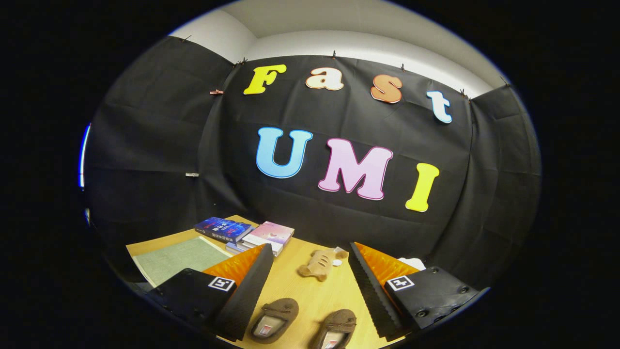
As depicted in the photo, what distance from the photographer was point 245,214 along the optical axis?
1.052 m

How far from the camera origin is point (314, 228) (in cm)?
89.9

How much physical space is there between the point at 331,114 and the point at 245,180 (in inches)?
28.24

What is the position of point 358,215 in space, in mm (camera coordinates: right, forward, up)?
(244, 846, -223)

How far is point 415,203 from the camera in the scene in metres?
0.786

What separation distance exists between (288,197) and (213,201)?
25.29 inches

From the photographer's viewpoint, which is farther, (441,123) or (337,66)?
(337,66)

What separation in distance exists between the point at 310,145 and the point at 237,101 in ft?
2.389

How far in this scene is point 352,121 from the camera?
0.826 metres

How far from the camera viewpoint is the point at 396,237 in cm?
81.1

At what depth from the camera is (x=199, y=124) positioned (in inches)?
34.73

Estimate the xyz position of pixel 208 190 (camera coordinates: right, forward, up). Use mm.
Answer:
(-809, 1014, -84)

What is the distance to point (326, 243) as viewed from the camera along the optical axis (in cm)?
89.0

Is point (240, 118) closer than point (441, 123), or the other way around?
point (441, 123)

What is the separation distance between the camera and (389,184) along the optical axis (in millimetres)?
809

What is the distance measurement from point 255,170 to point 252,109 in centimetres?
49.5

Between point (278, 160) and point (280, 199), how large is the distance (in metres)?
0.269

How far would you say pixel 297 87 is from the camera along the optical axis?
87.2 cm

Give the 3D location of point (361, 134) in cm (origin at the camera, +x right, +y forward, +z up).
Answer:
(25.8, 82.1, 29.6)

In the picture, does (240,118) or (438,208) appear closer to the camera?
(438,208)

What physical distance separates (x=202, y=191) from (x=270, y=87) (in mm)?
1015
